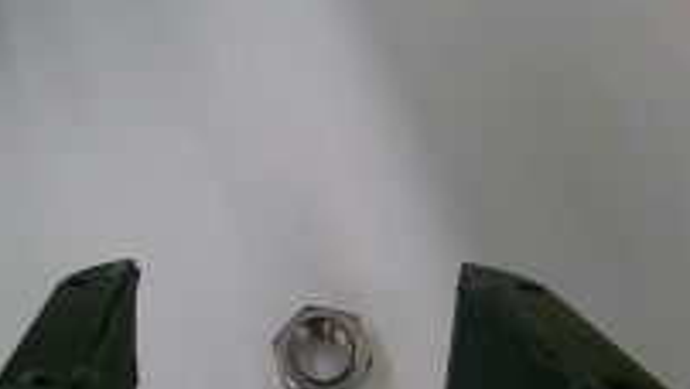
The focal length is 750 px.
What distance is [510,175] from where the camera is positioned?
0.201m

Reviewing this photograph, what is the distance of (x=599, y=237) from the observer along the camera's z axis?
7.62 inches

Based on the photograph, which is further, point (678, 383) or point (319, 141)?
point (319, 141)

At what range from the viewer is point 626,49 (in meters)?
0.217

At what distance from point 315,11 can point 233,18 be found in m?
0.024

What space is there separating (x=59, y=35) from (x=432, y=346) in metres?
0.142

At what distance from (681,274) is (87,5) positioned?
0.589 feet

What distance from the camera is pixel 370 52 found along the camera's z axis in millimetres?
217

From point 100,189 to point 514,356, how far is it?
14.1 cm

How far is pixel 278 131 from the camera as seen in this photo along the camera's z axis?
0.675ft

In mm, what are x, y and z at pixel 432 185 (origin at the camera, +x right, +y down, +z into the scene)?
(22, -2, 199)

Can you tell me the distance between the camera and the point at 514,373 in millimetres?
88

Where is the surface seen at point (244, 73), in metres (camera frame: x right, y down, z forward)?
(-0.029, -0.034, 0.214)

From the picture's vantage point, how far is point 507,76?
0.214 meters

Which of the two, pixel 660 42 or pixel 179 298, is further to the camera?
pixel 660 42

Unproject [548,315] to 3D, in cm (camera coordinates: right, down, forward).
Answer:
(2.3, 1.4, 9.0)

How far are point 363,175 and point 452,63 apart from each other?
0.042 meters

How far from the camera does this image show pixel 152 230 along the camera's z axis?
193mm

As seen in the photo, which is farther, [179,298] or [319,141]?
[319,141]

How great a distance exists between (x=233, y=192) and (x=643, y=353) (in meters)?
0.106

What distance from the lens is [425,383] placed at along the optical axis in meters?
0.177
